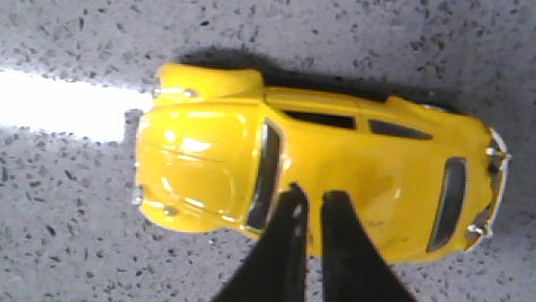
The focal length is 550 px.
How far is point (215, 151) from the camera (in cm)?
14.3
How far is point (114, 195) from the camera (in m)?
0.17
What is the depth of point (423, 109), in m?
0.16
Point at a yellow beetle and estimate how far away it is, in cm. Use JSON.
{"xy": [225, 139], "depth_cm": 14.2}
